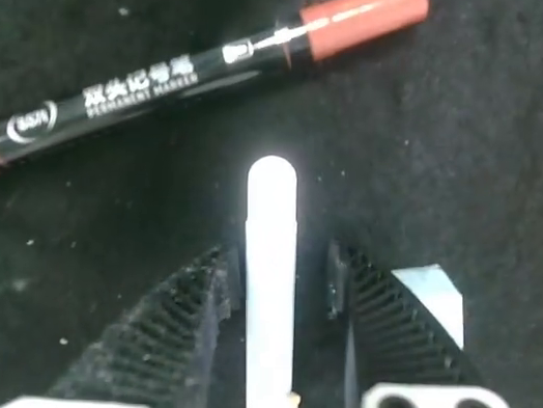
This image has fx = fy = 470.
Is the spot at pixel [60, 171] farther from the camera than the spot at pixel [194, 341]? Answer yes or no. Yes
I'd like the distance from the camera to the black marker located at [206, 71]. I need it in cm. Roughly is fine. 10
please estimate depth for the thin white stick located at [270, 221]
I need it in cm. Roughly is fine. 12
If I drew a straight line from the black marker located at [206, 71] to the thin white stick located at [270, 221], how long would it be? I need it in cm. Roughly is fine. 4
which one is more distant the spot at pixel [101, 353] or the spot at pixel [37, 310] spot at pixel [37, 310]
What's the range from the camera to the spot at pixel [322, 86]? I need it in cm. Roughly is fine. 11
